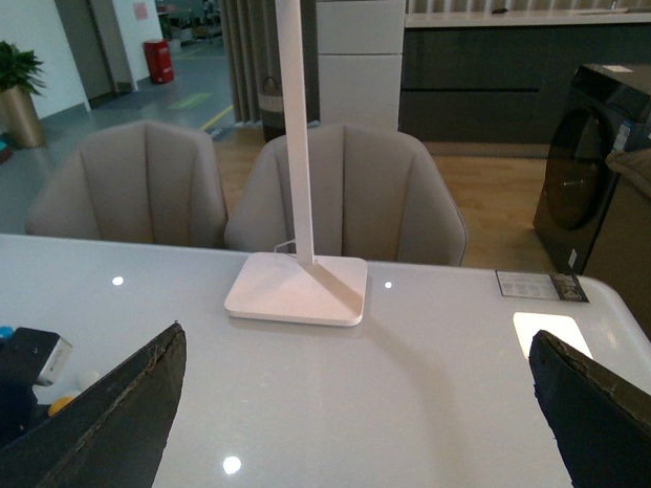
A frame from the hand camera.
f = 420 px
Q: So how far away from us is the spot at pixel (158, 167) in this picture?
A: 1.004 m
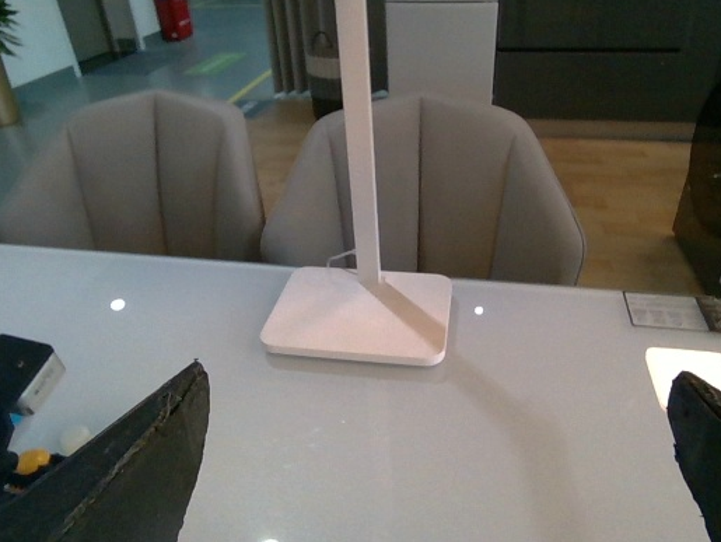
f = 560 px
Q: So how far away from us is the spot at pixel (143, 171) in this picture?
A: 1.044 m
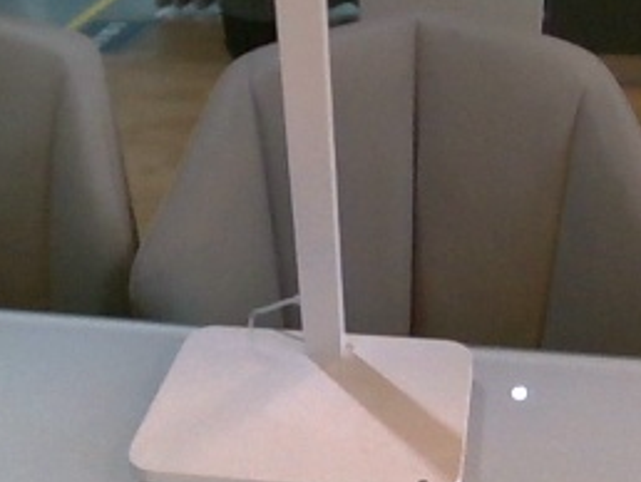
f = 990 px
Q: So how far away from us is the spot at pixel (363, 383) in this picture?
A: 0.705 m
